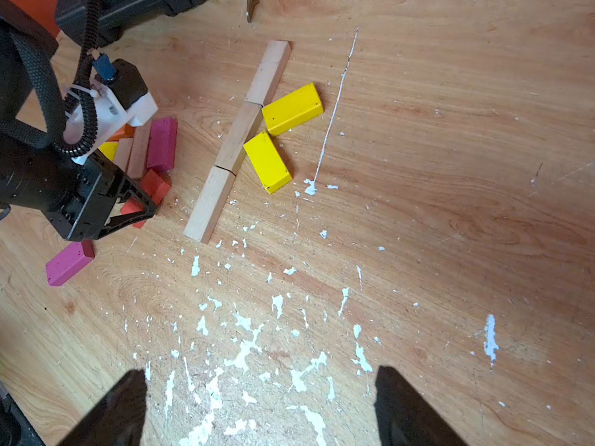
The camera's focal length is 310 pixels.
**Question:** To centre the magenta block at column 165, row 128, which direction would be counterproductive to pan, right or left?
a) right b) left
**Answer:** a

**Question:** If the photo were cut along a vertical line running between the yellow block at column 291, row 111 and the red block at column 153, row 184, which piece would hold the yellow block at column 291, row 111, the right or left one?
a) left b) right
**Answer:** b

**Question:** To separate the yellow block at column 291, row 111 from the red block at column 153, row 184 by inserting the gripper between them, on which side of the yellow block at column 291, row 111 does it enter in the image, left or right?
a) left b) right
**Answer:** a

